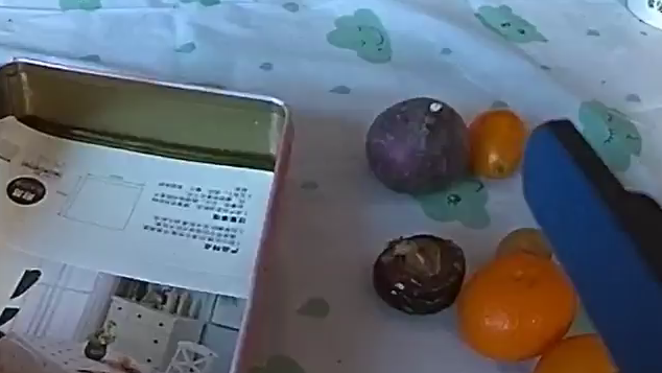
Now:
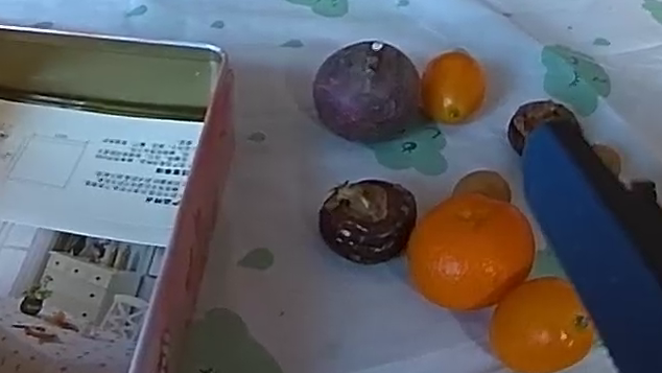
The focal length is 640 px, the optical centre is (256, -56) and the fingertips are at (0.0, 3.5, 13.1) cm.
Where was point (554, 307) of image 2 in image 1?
[594, 362]
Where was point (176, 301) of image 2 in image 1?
[247, 354]
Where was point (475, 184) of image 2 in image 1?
[520, 241]
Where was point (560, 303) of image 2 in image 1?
[599, 359]
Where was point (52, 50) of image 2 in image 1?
[110, 92]
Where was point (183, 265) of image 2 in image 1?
[253, 321]
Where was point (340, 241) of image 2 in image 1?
[394, 294]
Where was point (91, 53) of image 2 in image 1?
[149, 97]
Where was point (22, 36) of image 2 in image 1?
[80, 76]
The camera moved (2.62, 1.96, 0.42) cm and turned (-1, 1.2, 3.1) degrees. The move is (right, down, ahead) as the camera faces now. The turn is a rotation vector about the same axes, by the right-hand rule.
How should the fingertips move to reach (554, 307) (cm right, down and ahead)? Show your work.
Same point in image 1: (594, 362)
Lens distortion: too large to triangulate
Depth by eye ≈ 16.6 cm
Right of the camera ≈ 9.6 cm
Down from the camera ≈ 11.7 cm
Offset = (right, down, depth) - fingertips = (9.6, 11.7, 16.6) - (0.0, 3.5, 13.1) = (9.6, 8.2, 3.5) cm
Between the fingers? no
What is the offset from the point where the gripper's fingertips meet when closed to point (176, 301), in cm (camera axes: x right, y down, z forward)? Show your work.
Same point in image 1: (247, 354)
Lens distortion: too large to triangulate
Depth by eye ≈ 17.7 cm
Right of the camera ≈ -2.5 cm
Down from the camera ≈ 11.2 cm
Offset = (right, down, depth) - fingertips = (-2.5, 11.2, 17.7) - (0.0, 3.5, 13.1) = (-2.5, 7.7, 4.6) cm
Between the fingers? no
